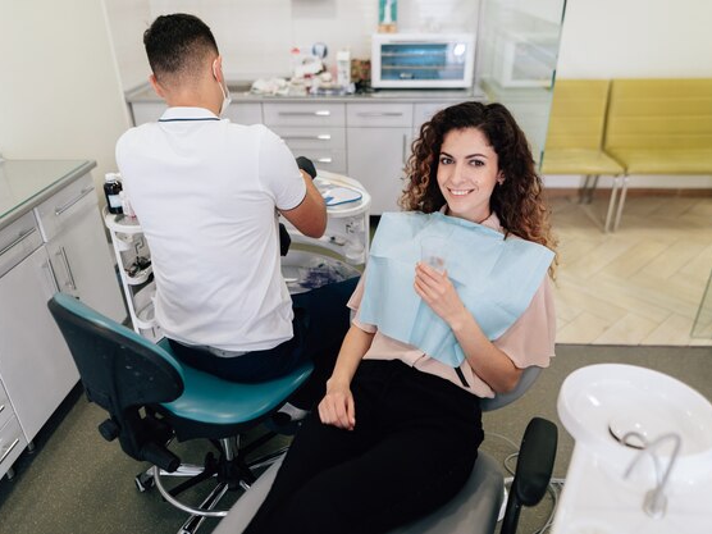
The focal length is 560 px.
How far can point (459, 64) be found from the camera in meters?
3.41

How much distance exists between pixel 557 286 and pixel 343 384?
2002mm

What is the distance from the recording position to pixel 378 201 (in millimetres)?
3683

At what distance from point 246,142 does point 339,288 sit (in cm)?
67

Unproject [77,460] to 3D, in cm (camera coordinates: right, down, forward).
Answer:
(-101, 70, 202)

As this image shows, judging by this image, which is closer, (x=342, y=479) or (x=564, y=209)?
(x=342, y=479)

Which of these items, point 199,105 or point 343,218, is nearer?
point 199,105

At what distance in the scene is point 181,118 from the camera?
1315 millimetres

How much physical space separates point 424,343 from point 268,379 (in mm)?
434

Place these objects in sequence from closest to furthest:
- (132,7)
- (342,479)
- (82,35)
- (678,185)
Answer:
(342,479), (82,35), (132,7), (678,185)

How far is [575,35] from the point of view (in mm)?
3686

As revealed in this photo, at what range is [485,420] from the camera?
219cm

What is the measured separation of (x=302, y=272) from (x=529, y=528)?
1215 mm

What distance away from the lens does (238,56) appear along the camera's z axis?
3.85 meters

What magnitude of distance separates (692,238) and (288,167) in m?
3.18

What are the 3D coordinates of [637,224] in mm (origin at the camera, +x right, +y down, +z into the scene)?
(1880, -283, 3742)

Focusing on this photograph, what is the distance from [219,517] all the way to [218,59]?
136cm

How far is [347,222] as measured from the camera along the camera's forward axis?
2076 millimetres

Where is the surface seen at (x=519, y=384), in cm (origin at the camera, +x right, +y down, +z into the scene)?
(39, 28, 133)

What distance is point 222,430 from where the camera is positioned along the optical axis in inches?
54.0

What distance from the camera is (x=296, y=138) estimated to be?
3560 millimetres

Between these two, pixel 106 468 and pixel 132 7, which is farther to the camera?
pixel 132 7

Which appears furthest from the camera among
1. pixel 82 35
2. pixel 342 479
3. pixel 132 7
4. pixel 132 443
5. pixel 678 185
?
pixel 678 185
